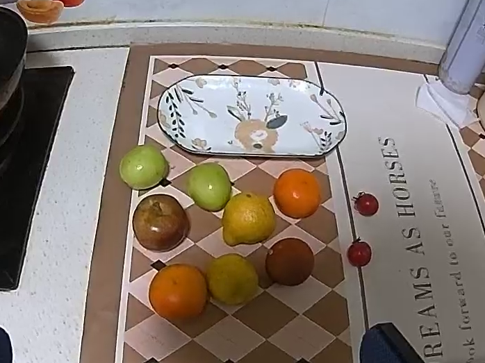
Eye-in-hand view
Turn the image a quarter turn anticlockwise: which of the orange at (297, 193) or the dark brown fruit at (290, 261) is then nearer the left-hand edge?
the orange
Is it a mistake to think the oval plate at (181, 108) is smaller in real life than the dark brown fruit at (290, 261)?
yes
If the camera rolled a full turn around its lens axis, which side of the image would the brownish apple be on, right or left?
left
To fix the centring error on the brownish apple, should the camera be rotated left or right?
left
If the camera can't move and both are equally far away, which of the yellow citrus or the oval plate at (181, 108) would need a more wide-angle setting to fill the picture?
the oval plate
